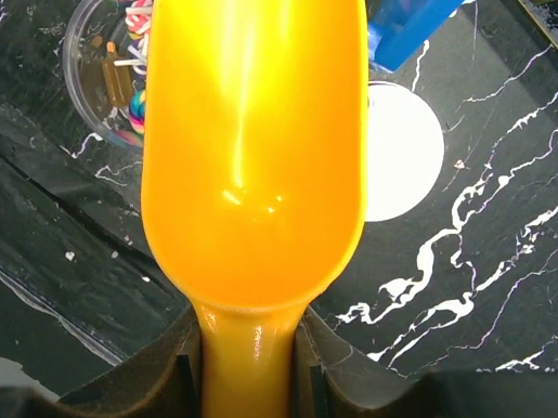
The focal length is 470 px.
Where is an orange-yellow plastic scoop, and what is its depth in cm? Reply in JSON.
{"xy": [252, 159], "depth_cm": 12.6}
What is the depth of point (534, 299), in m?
0.331
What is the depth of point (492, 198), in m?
0.305
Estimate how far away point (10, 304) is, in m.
0.319
